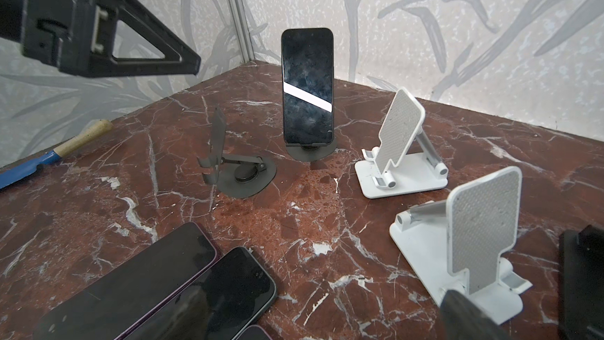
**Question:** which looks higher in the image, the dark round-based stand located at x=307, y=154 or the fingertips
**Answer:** The dark round-based stand located at x=307, y=154

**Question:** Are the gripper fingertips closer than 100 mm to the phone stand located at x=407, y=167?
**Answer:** No

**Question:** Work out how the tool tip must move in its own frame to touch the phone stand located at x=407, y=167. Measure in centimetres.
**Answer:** 11.4 cm to the right / 5.8 cm down / 22.4 cm forward

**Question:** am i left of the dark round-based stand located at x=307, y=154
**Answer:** No

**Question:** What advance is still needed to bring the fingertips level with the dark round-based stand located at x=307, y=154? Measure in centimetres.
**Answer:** Approximately 27.9 cm

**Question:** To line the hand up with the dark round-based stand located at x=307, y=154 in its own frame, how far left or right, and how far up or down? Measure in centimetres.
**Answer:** 2.6 cm to the left / 6.5 cm down

